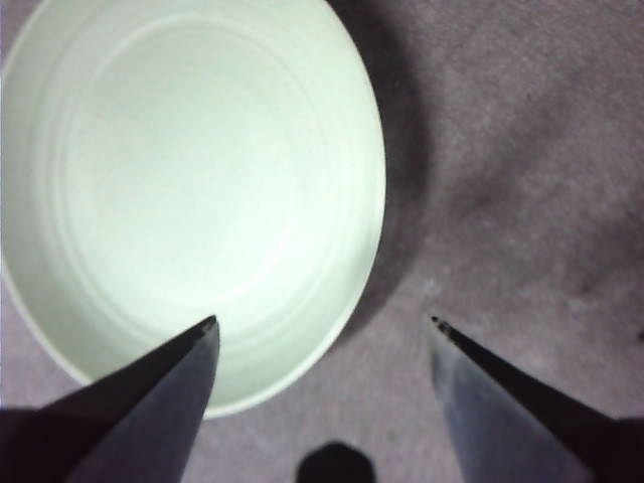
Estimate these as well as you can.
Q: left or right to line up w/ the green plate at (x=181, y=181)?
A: left
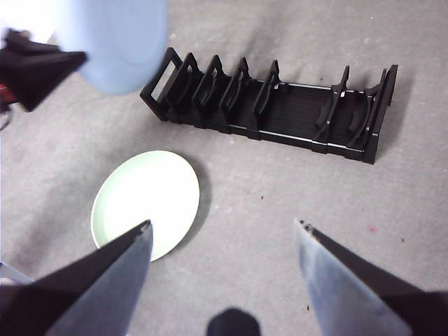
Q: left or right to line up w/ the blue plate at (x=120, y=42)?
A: left
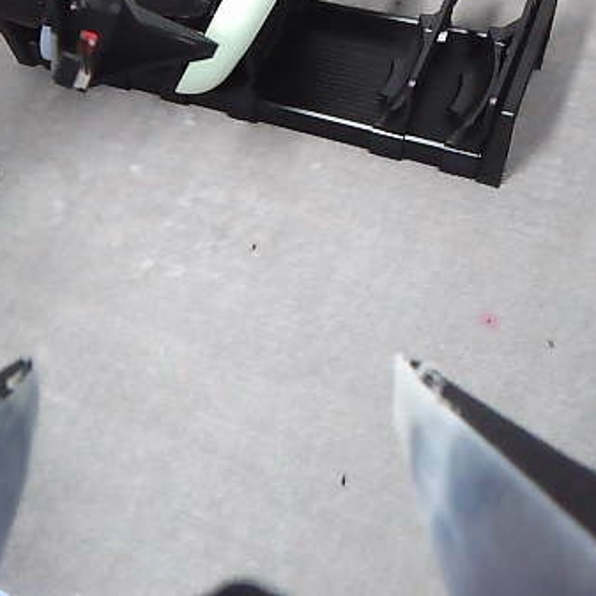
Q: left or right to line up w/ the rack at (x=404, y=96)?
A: right
